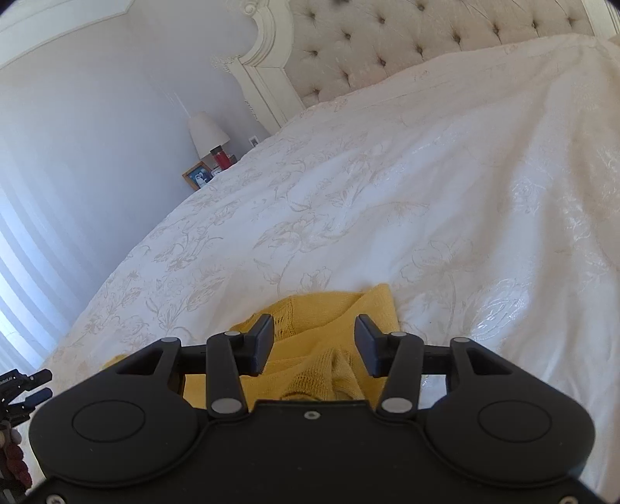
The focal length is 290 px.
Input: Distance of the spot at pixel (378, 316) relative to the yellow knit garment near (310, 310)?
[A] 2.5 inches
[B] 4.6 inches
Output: A
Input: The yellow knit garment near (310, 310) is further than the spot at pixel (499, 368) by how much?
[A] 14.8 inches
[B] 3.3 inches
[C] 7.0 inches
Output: C
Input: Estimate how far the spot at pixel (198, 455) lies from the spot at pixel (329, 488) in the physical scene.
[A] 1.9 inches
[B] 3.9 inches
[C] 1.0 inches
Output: C
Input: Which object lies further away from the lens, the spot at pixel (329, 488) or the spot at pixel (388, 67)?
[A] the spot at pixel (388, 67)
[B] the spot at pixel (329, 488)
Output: A
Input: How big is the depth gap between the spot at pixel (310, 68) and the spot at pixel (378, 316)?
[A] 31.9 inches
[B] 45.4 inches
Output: A
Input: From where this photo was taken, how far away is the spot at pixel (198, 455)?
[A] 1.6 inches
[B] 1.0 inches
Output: A
